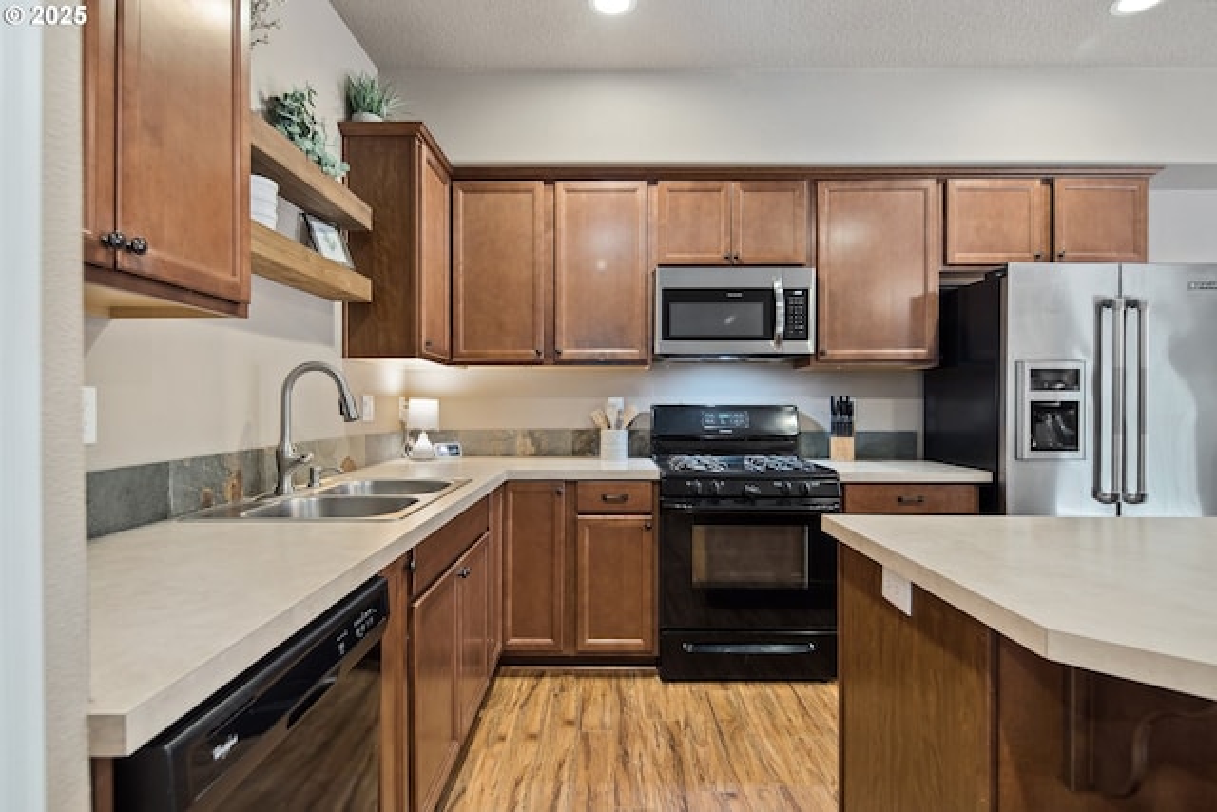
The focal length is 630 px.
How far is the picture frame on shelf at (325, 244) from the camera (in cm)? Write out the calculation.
Edge pixels: (303, 214), (353, 268)
True size ≈ 26.5 cm
Apparent size = √((353 - 303)² + (268 - 214)²) = 74 px
Distance = focal length · true size / apparent size = 630 · 26.5 / 74 = 225.6 cm
